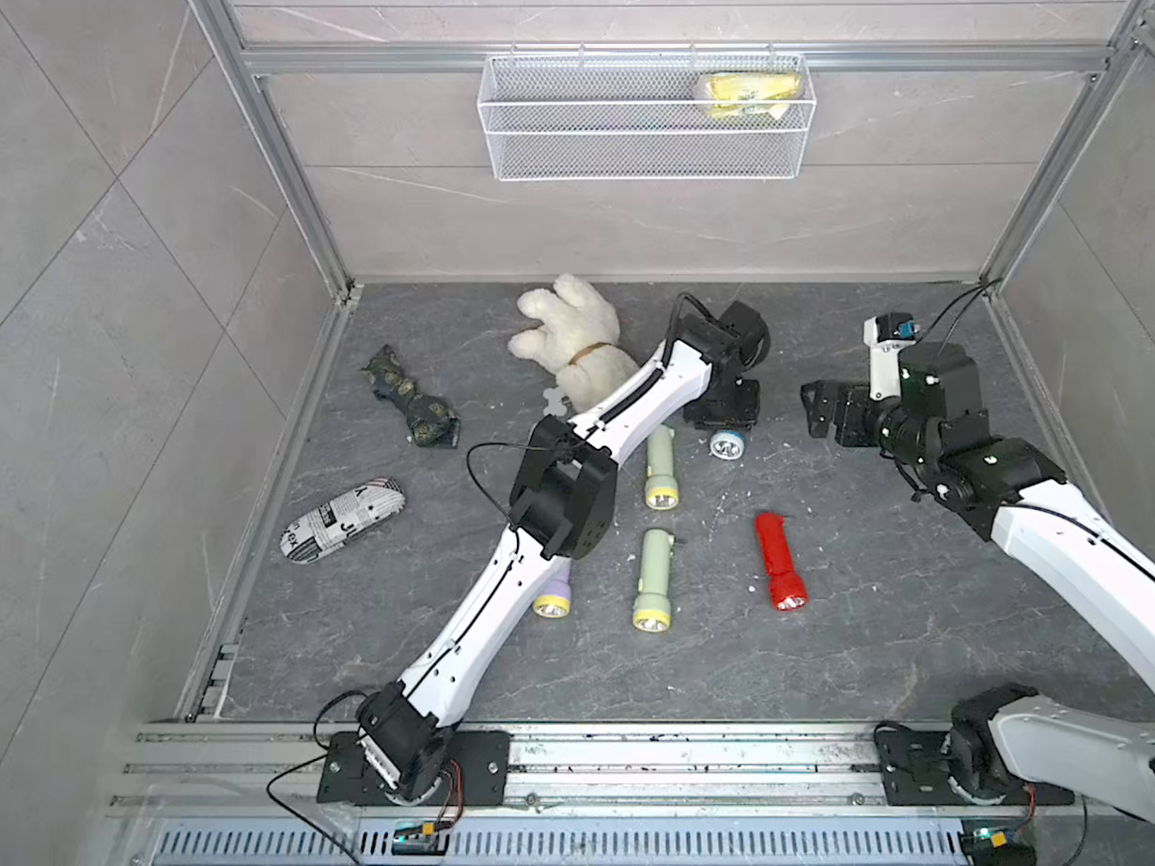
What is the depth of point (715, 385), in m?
0.801
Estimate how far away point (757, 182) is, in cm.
111.4
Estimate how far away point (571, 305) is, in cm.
105.5
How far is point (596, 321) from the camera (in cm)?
104.9
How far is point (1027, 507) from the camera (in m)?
0.522
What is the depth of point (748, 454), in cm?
100.8
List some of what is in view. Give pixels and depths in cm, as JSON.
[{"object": "red flashlight", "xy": [788, 586], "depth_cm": 85.0}]
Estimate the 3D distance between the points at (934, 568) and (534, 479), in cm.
56.4
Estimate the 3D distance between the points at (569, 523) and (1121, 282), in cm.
86.7
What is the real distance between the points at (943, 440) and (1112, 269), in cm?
61.0
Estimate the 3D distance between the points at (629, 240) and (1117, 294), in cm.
74.5
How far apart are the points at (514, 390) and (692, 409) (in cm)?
29.5
